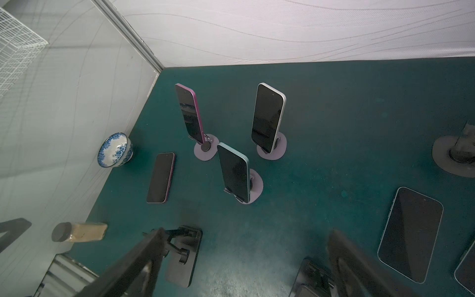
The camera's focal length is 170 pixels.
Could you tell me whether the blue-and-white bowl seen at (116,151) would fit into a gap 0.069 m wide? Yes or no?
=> No
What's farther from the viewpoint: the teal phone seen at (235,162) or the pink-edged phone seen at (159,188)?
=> The pink-edged phone
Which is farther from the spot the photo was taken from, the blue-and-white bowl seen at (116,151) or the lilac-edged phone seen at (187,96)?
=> The blue-and-white bowl
